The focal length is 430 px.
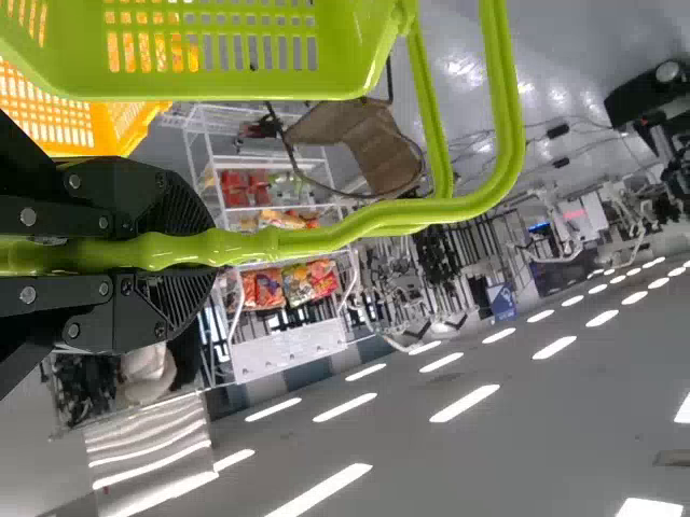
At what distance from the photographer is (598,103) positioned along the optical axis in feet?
12.533

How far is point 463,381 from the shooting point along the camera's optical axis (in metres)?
6.308

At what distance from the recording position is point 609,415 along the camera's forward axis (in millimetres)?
3624

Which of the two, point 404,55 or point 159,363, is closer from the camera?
point 404,55

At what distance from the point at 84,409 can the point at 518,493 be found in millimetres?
3148

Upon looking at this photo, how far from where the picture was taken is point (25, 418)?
4167 mm

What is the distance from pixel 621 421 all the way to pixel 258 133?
3.585 m

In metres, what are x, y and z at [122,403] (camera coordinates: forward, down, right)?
(3.611, 1.284, -1.907)

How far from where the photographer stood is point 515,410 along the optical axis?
14.532 ft

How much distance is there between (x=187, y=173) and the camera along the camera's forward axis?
10.036 feet

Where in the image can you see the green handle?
(270, 246)

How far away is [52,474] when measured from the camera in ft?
13.658

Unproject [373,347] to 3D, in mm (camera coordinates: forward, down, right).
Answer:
(11538, 2534, 800)

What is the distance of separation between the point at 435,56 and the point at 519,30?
487 millimetres

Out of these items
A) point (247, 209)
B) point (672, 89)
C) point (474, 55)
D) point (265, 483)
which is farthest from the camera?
point (265, 483)

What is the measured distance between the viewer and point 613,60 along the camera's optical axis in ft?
9.975

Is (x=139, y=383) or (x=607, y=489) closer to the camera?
(x=607, y=489)

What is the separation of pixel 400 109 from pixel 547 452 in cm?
284.6
